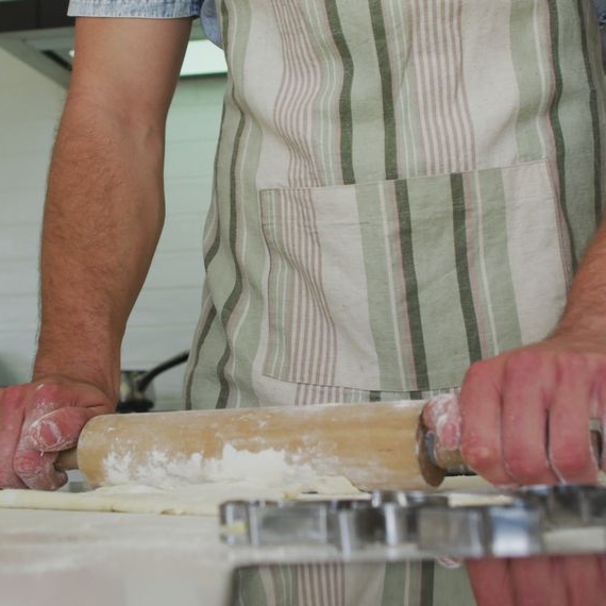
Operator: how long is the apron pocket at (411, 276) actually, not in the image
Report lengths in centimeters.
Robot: 24.8 cm
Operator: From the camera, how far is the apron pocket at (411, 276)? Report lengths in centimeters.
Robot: 143.4 cm
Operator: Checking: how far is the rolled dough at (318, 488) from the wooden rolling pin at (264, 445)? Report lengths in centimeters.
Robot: 6.4 cm
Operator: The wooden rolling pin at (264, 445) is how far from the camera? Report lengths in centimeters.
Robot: 121.6 cm
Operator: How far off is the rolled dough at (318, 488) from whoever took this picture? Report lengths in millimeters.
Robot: 1168 mm
